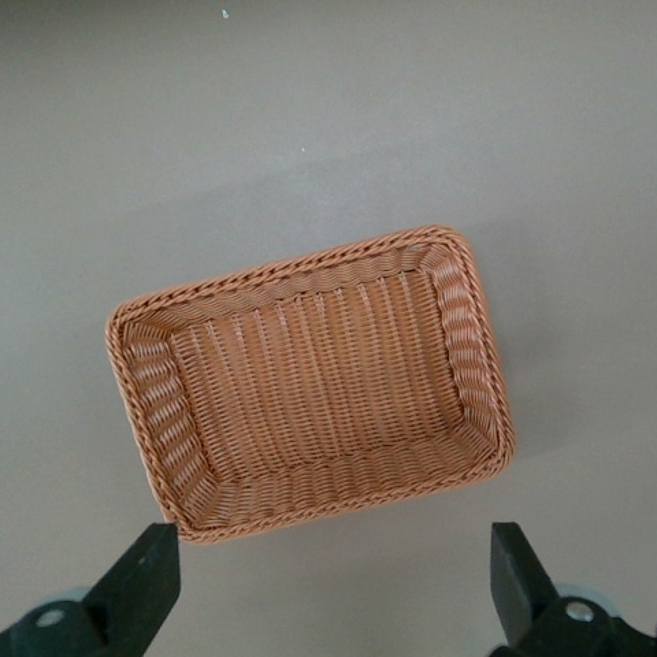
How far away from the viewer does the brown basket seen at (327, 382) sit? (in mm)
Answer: about 546 mm
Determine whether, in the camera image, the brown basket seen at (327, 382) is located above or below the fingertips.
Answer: above
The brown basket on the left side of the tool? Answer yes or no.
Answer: yes
